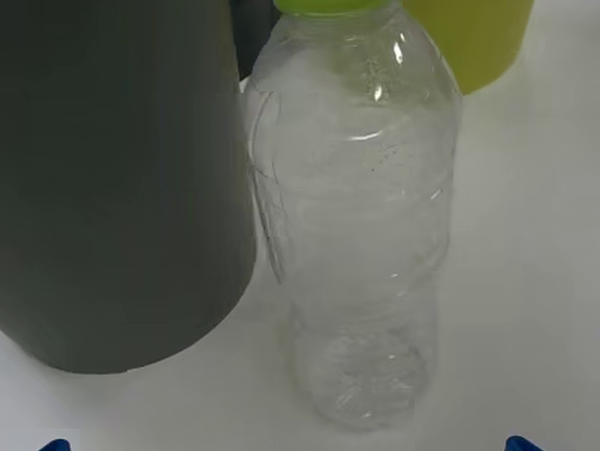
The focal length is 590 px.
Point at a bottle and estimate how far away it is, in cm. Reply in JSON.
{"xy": [355, 180], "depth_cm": 15.8}
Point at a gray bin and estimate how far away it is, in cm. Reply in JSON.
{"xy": [86, 92], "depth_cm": 18.8}
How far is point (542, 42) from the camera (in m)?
0.46
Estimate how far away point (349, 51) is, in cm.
14.3
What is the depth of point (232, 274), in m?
0.32
